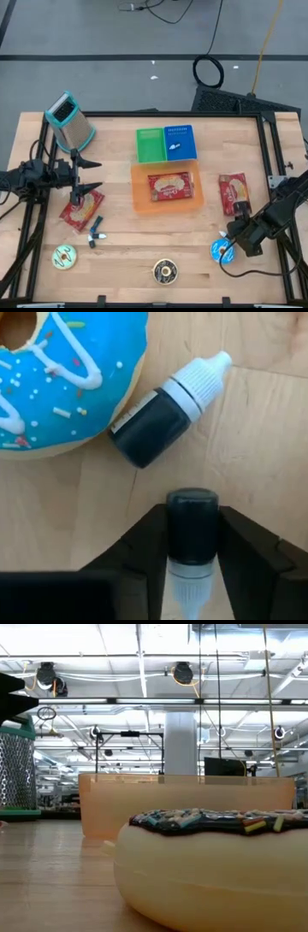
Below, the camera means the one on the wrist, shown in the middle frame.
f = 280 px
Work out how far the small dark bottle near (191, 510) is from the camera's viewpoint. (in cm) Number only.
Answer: 9.3
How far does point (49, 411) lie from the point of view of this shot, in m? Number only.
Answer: 0.075
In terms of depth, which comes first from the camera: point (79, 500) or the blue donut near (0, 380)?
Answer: blue donut near (0, 380)
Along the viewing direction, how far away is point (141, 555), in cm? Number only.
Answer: 6.5
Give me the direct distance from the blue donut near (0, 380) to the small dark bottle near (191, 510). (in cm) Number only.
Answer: 6.8
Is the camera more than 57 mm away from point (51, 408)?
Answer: Yes
